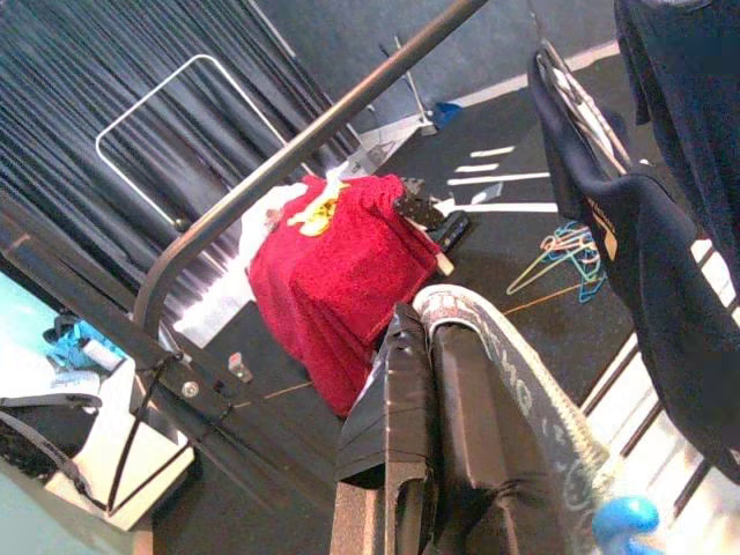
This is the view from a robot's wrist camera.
For point x=300, y=227 and point x=393, y=490, which is farther from the camera?

point x=300, y=227

Which is the more faraway one, point x=191, y=430 or point x=342, y=476?

point x=191, y=430

Compare the depth of point x=250, y=431 and point x=532, y=278. Which is farther?

point x=532, y=278

Between point x=191, y=430 and point x=549, y=138, how far is it (cm)? Digits only.

49.6

From the camera, how far is point x=549, y=138 (cm)? Digits only.

56.1

